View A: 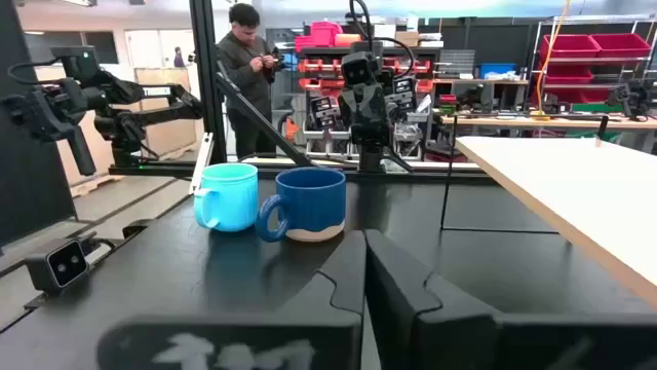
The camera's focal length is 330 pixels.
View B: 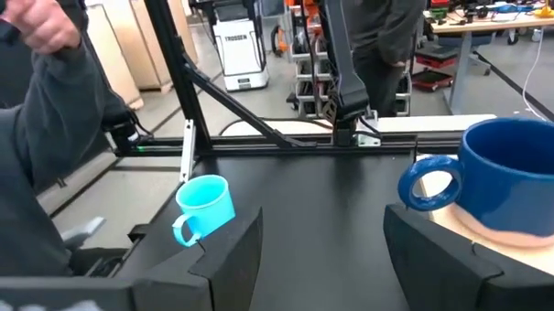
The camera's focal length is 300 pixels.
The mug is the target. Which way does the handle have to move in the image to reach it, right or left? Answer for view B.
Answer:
right
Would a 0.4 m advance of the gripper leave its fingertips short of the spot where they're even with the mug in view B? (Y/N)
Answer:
N
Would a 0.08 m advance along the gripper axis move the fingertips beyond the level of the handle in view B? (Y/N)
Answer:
N
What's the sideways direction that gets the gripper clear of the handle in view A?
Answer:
right
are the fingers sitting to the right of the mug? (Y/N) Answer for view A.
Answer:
Y
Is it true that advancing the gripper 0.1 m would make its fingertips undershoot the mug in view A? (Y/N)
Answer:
Y
